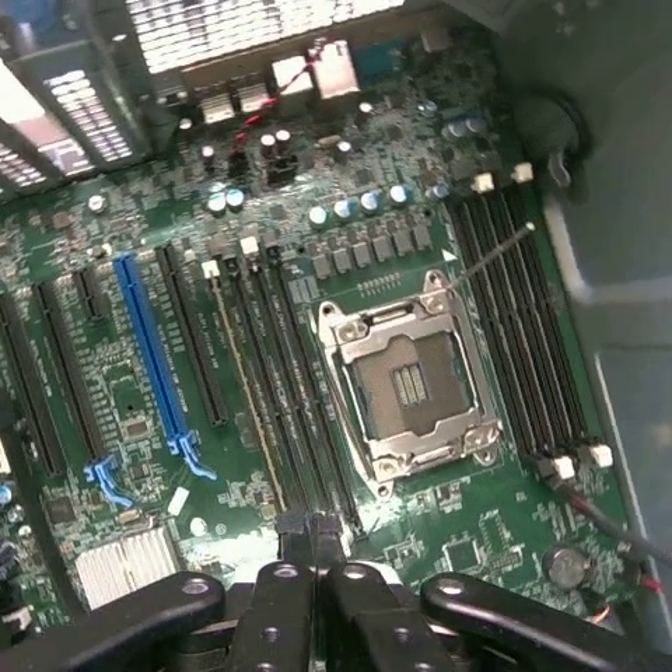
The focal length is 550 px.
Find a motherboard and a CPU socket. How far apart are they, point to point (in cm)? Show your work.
Motherboard: pixel (303, 311), depth ≈ 27.3 cm
CPU socket: pixel (402, 357), depth ≈ 27.3 cm
Gap across the image ≈ 5.4 cm
Depth gap = 27.3 - 27.3 = 0.0 cm
Straight-line distance = sqrt(gap across the image^2 + depth gap^2) = sqrt(5.4^2 + 0.0^2) = 5.4 cm
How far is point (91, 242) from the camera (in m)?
0.267
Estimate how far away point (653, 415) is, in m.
0.247
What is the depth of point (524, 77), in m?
0.262
